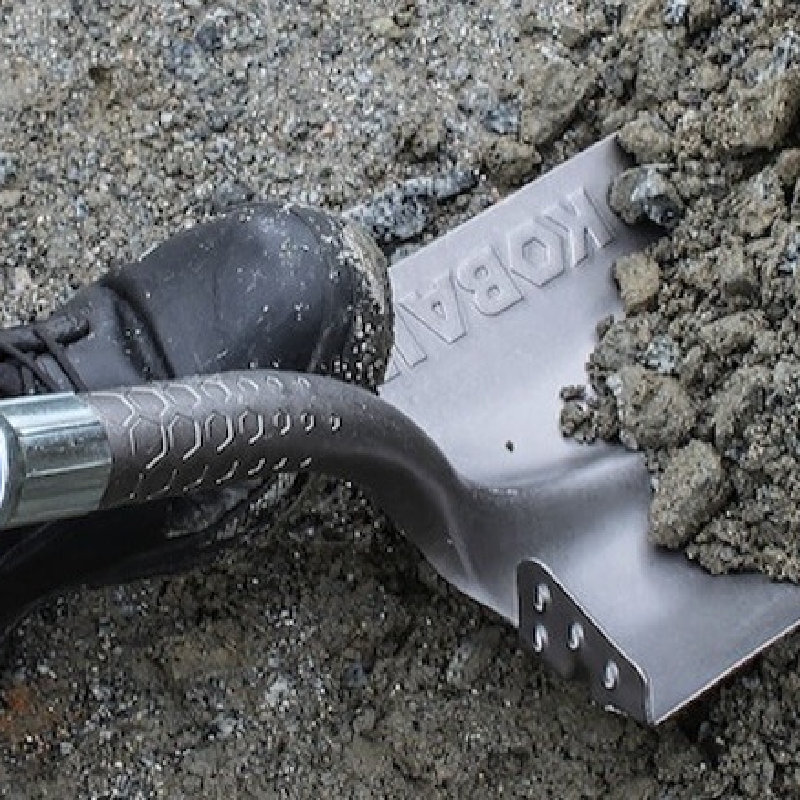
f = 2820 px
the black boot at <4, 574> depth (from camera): 1006 mm
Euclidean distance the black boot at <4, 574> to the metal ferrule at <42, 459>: 147 mm
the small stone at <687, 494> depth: 1047 mm
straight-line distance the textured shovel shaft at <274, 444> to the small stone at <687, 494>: 190 mm
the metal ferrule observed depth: 868 mm
